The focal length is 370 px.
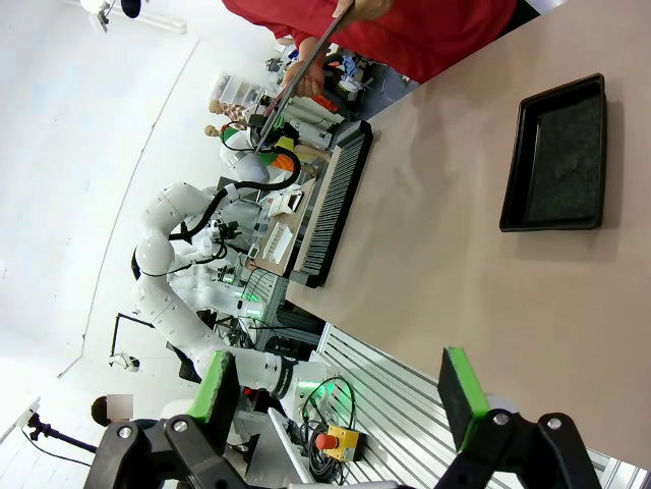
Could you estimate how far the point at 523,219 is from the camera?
395 mm

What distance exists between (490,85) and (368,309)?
0.47 m

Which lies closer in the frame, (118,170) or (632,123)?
(632,123)

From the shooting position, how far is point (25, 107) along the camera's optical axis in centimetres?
375.0

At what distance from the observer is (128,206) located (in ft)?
15.62

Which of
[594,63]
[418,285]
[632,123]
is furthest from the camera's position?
[418,285]

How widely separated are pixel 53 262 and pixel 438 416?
18.537 feet

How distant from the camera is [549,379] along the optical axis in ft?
0.98

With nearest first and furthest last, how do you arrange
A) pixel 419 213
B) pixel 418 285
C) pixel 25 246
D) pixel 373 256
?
pixel 418 285, pixel 419 213, pixel 373 256, pixel 25 246

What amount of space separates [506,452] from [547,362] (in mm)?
279

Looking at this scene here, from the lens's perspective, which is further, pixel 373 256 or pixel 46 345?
pixel 46 345

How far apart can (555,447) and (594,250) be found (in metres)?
0.30

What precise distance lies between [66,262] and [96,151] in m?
1.68

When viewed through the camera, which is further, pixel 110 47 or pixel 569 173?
pixel 110 47

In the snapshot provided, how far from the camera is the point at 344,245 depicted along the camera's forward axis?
3.023ft

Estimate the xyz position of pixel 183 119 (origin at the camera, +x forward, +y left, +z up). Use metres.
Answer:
(4.891, 2.117, 1.956)

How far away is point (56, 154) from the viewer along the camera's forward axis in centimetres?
413.5

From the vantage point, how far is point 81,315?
4.63 m

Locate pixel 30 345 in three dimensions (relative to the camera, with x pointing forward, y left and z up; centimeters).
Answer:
(398.2, 435.1, -136.4)

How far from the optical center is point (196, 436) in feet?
0.32

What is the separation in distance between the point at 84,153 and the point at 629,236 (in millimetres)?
5724

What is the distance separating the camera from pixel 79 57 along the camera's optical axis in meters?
3.98

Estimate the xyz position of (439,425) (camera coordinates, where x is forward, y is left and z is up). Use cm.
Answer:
(60.4, -20.8, -31.8)
